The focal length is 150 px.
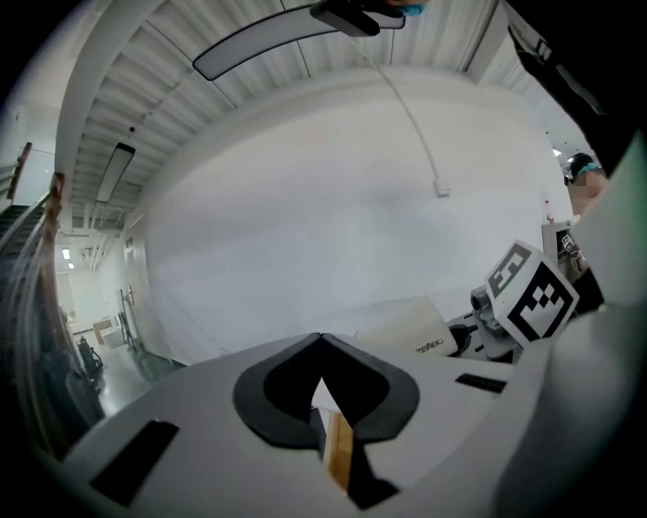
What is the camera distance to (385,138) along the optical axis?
2.219 feet

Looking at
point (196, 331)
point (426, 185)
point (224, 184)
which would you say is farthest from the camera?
point (196, 331)

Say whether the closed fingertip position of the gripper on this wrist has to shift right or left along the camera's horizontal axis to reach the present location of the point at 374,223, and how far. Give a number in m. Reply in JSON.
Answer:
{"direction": "right", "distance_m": 0.255}

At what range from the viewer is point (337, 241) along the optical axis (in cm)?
77.8

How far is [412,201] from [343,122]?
61.3 cm

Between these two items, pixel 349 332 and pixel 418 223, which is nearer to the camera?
pixel 418 223

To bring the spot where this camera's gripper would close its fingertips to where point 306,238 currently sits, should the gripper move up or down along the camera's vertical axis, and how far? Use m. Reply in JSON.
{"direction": "up", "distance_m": 0.170}

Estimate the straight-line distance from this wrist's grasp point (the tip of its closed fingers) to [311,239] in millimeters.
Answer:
717

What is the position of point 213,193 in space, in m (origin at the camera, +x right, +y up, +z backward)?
(-0.789, 0.483, -0.923)

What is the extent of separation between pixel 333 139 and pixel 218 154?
2.886ft

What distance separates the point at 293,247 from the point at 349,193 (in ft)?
1.352

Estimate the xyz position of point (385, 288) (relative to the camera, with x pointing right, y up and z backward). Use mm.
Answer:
(329, -150, -750)

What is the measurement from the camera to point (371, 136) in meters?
0.691

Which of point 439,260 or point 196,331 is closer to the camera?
point 439,260

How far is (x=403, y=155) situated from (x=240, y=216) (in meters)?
1.025

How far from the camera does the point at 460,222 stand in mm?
633

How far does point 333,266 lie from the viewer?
0.794 metres

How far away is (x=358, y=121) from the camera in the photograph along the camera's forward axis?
2.284 ft

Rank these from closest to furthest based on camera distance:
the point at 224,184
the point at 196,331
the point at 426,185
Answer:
the point at 426,185
the point at 224,184
the point at 196,331

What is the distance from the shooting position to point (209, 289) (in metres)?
0.989

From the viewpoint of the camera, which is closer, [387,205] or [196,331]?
[387,205]

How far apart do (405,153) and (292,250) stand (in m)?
0.824

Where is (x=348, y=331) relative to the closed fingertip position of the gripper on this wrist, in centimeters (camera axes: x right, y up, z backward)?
(13.8, -34.7, -69.2)

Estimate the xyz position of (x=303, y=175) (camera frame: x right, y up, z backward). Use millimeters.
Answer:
(-103, 472, -785)

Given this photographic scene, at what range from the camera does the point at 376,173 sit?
707mm

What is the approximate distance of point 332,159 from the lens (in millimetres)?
747

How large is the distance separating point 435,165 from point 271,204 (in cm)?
94.8
